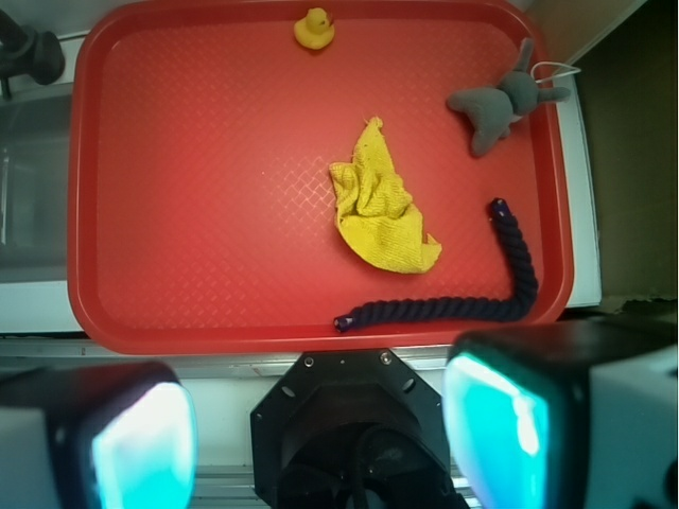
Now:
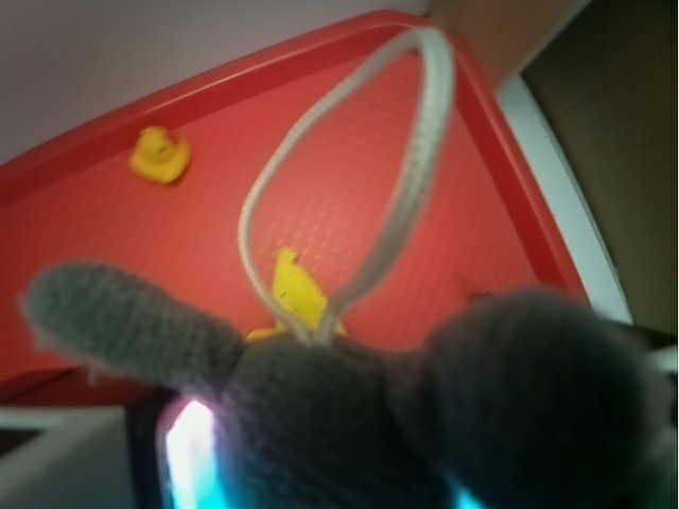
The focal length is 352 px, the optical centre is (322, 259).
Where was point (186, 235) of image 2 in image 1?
[310, 89]
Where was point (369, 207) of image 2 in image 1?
[441, 118]
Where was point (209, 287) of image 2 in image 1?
[313, 128]
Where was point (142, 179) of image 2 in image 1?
[294, 42]
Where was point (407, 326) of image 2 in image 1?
[438, 206]
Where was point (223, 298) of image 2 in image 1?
[320, 139]
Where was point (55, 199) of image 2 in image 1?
[228, 33]
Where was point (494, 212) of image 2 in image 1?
[524, 157]
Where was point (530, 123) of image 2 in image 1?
[570, 111]
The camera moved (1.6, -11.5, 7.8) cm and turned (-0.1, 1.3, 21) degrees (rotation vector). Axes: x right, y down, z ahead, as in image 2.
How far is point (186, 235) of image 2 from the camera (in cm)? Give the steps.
Same point in image 1: (310, 89)
Lens distortion: small
With the camera's turn undone = (310, 89) rotated by (0.1, -1.3, -21) degrees = (242, 105)
Shift in y = 105 - 235 = -130 px
Pixels from centre = 105 - 259 = -154 px
Depth = (focal length * move down - pixels from centre * move ahead) / shift = (352 * (-11.5) - (-154) * 7.8) / (-130) = (-4048 - (-1201.2)) / (-130) = -2846.8 / (-130) = 21.9 cm
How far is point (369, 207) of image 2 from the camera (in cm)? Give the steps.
Same point in image 1: (441, 118)
Lens distortion: small
With the camera's turn undone = (441, 118) rotated by (0.1, -1.3, -21) degrees = (374, 86)
Shift in y = 86 - 207 = -121 px
Pixels from centre = 86 - 259 = -173 px
Depth = (focal length * move down - pixels from centre * move ahead) / shift = (352 * (-11.5) - (-173) * 7.8) / (-121) = (-4048 - (-1349.4)) / (-121) = -2698.6 / (-121) = 22.3 cm
